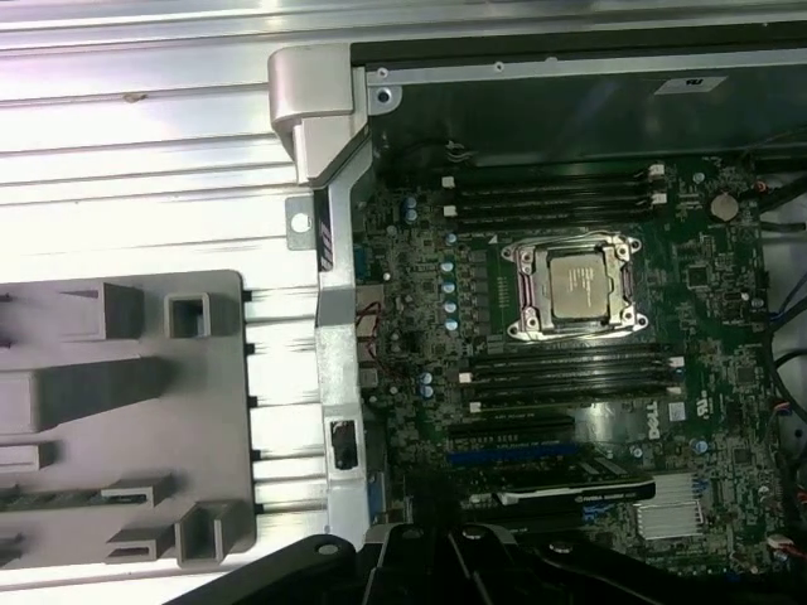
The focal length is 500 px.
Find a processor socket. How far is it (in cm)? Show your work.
Pixel: (575, 280)
Endpoints: (519, 291), (631, 282)
Apparent span = sqrt((631 - 519)**2 + (291 - 282)**2) = 112 px
Actual span ~ 8.1 cm
Distance from the camera = focal length * actual span / apparent span = 500 * 8.1 / 112 = 36.2 cm
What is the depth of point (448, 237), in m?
0.353
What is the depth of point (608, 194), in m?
0.360
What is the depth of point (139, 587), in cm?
36.4
